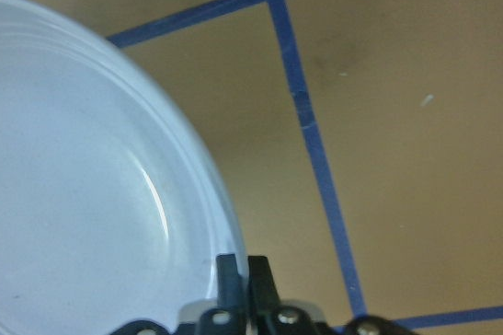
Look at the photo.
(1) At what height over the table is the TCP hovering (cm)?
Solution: 12.4
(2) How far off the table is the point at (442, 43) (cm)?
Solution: 0.0
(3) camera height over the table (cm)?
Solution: 26.0
